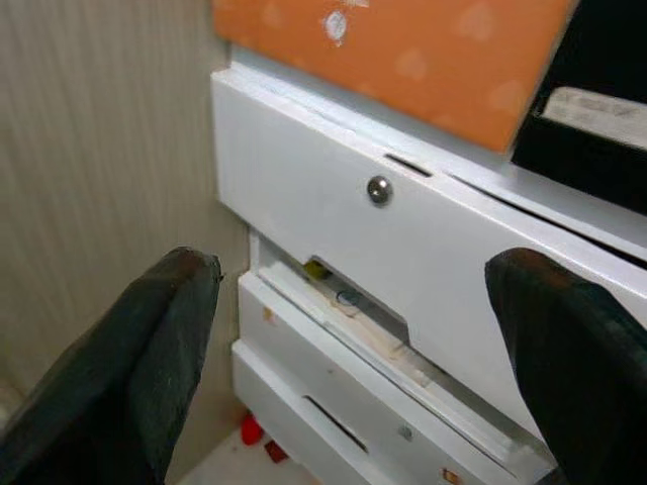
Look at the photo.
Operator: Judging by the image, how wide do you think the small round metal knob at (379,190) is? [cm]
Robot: 1.9 centimetres.
